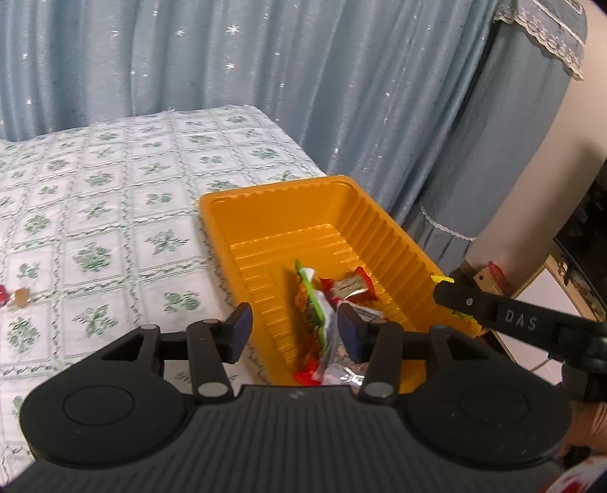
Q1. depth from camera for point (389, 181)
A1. 1.273 m

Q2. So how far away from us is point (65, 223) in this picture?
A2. 0.298 m

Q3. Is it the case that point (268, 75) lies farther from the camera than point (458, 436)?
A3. yes

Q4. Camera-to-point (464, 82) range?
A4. 0.894 m

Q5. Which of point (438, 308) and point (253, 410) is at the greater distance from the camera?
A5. point (438, 308)

